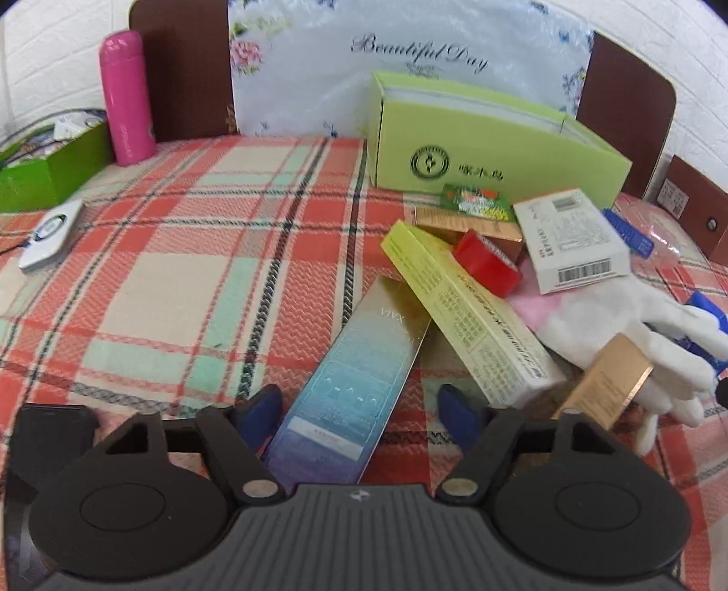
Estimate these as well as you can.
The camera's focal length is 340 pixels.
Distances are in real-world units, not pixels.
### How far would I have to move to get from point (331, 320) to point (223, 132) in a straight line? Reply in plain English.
14.8 in

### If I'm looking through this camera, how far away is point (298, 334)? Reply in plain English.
I'd estimate 7.4 in.

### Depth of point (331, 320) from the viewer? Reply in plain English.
7.8 in, roughly.

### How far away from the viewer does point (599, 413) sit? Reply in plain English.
It's roughly 4.4 in from the lens.

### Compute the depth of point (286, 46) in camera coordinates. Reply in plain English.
Roughly 12.6 in.

